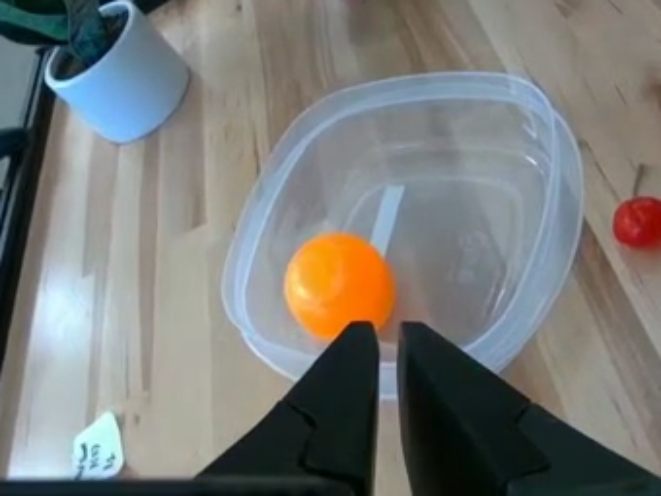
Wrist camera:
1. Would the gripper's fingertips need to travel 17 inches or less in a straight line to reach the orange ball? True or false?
true
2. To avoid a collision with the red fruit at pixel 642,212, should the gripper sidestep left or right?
left
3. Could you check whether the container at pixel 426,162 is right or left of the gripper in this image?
right
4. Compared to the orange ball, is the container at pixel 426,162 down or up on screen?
up
